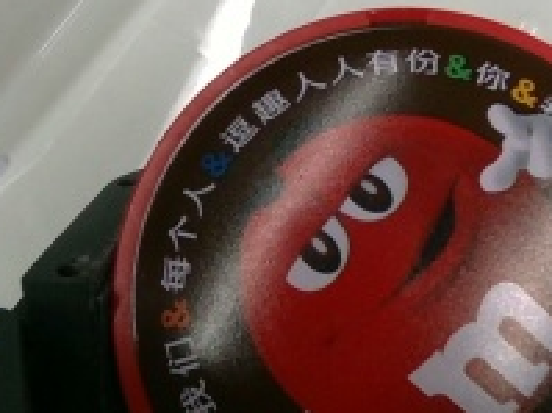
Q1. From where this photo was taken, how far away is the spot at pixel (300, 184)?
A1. 6.7cm

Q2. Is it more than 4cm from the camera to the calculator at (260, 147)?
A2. Not in the image

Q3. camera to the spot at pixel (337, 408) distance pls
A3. 6.6cm

